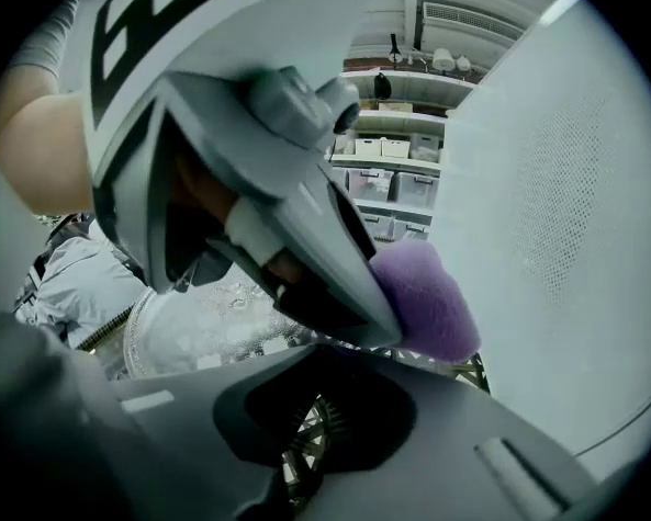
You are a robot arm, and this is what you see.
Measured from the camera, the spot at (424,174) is 125 centimeters away.
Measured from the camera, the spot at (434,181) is 116 centimeters away.
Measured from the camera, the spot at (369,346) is 9 centimeters away.
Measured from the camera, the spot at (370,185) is 143 centimeters away.
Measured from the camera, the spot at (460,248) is 16 centimeters away.
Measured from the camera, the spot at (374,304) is 7 centimeters away.
